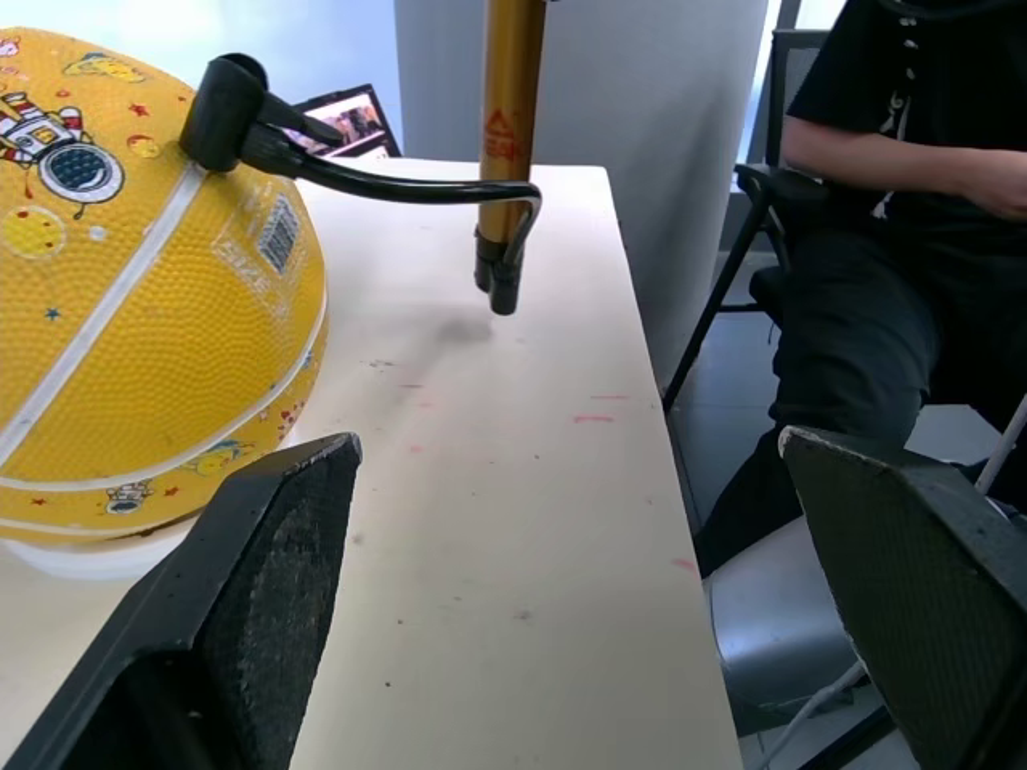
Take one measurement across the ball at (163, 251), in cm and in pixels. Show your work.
Physical size ≈ 14.5 cm
Edge pixels: (163, 74), (163, 523)
Apparent size = 523 - 74 = 449 px
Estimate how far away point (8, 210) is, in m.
0.153
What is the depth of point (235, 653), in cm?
6.0
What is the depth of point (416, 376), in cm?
33.2
